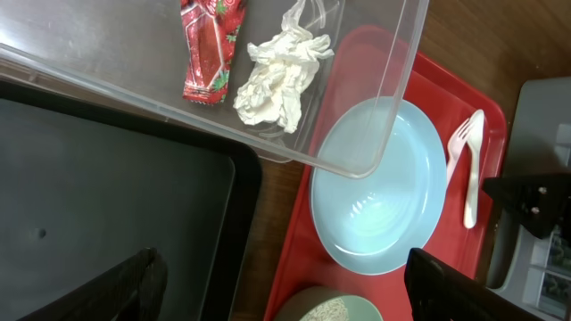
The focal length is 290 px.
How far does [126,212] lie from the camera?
214 mm

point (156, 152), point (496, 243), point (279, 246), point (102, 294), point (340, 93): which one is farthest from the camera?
point (496, 243)

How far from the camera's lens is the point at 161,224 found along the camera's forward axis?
0.740ft

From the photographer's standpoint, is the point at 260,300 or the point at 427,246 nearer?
the point at 260,300

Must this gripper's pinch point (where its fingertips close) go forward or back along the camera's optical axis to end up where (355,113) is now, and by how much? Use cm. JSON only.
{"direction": "forward", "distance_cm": 11.3}

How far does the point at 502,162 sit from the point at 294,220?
0.355m

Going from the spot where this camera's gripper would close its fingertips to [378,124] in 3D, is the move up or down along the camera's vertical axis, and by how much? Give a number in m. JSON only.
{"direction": "up", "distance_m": 0.057}

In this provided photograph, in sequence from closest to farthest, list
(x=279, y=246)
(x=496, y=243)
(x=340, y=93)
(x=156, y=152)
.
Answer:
(x=156, y=152) < (x=340, y=93) < (x=279, y=246) < (x=496, y=243)

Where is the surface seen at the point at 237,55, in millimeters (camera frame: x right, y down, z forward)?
(-39, -86, 236)

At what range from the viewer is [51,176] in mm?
192

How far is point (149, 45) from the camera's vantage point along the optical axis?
212 millimetres

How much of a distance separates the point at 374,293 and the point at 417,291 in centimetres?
27.5

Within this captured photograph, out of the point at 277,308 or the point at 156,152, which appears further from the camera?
the point at 277,308

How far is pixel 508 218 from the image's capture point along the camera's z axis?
421 mm

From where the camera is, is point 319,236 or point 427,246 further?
point 427,246

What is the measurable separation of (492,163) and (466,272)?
155 mm

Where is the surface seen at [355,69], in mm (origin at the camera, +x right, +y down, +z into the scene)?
(57, -76, 237)

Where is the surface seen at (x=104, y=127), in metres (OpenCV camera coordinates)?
(-0.128, -0.024, 0.203)

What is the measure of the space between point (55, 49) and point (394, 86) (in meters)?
0.224

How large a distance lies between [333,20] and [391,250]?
0.825 ft

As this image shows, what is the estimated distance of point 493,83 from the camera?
0.405 m

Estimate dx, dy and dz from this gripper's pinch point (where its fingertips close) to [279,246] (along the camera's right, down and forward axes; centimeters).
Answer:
(-0.5, 4.7, 17.9)

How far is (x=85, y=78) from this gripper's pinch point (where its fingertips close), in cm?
10.6

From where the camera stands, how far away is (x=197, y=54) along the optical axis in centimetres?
21.1

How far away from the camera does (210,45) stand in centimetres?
21.3

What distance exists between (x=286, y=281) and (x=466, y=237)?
0.906ft

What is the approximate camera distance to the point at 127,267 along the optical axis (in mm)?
76
